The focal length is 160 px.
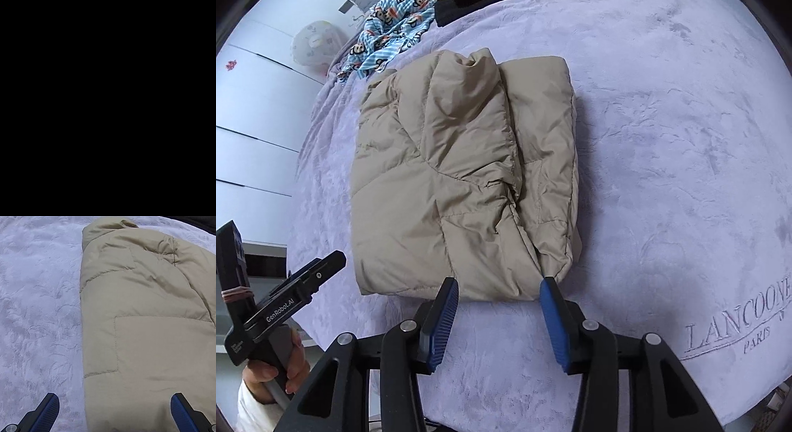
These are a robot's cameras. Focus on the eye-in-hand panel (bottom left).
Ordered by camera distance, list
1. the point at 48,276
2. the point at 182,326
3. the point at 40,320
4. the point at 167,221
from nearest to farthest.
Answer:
1. the point at 182,326
2. the point at 40,320
3. the point at 48,276
4. the point at 167,221

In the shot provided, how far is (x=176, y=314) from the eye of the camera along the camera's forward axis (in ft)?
0.569

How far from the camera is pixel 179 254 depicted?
0.699ft

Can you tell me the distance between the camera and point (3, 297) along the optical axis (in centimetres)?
28.9

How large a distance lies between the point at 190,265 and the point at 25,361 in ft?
0.945

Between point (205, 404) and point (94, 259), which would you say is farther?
point (94, 259)

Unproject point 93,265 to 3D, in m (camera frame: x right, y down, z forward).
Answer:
(-0.021, -0.085, 0.227)

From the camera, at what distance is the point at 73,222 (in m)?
0.409

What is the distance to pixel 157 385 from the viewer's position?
13.9cm

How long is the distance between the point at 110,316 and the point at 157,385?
87mm

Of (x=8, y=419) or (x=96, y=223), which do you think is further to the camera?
(x=96, y=223)

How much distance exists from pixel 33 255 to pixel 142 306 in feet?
1.045

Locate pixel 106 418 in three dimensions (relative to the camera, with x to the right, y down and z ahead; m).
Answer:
(-0.002, 0.091, 0.140)

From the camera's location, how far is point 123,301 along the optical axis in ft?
0.596

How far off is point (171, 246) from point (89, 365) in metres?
0.209

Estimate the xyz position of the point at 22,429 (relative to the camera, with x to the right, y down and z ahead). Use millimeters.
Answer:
(-44, 51, 61)

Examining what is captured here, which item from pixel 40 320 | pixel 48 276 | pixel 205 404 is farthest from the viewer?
pixel 48 276

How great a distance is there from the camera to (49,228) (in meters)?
0.399

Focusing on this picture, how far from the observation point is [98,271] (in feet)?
0.708

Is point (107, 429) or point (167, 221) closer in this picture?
point (107, 429)

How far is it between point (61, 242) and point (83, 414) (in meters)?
0.385

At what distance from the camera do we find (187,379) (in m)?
0.140

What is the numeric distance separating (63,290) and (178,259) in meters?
0.208
